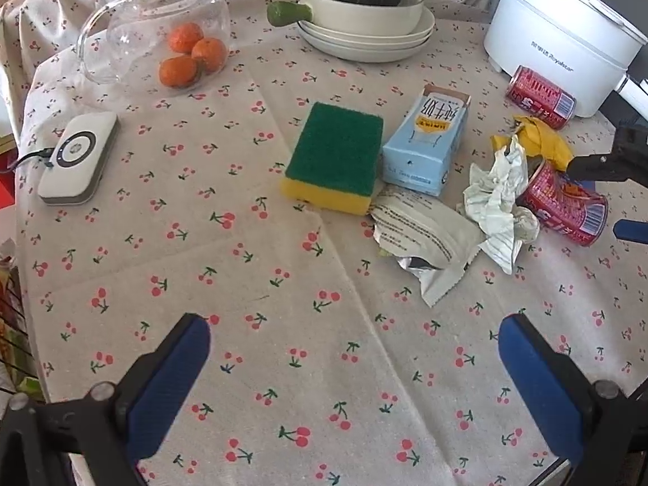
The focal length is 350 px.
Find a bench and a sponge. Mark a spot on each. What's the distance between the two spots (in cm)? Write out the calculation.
Bench: pixel (312, 457), depth ≈ 15.8 cm
Sponge: pixel (334, 157), depth ≈ 23.5 cm
Gap across the image ≈ 17.6 cm
Depth gap = 23.5 - 15.8 = 7.7 cm
Total distance = √(gap across the image² + depth gap²) = √(17.6² + 7.7²) = 19.2 cm
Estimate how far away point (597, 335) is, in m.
0.223
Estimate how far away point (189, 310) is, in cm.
19.1
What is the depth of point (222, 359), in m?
0.180
